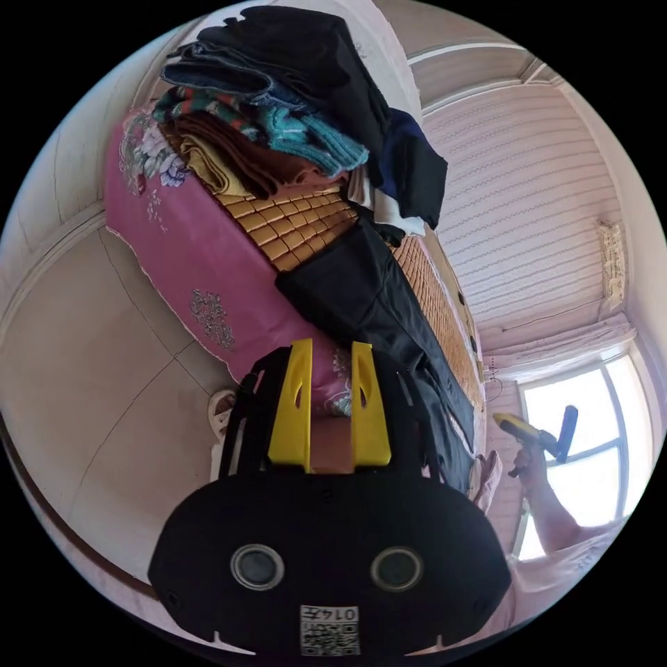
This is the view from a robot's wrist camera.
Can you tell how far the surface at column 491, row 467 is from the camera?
75.9 centimetres
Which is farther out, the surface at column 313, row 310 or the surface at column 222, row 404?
the surface at column 222, row 404
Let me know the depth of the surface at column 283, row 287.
25.0 centimetres
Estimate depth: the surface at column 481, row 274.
192.8 centimetres
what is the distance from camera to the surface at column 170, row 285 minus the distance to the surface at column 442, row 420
-18.9 centimetres
